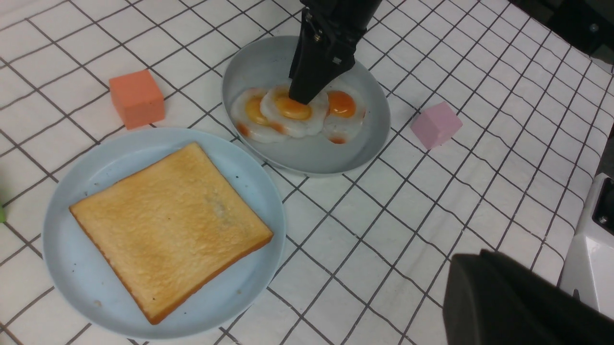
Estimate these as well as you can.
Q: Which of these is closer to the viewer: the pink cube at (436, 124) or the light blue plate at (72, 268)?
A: light blue plate
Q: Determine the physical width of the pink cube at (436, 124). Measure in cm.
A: 4.8
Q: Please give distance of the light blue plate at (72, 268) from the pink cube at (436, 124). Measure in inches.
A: 14.9
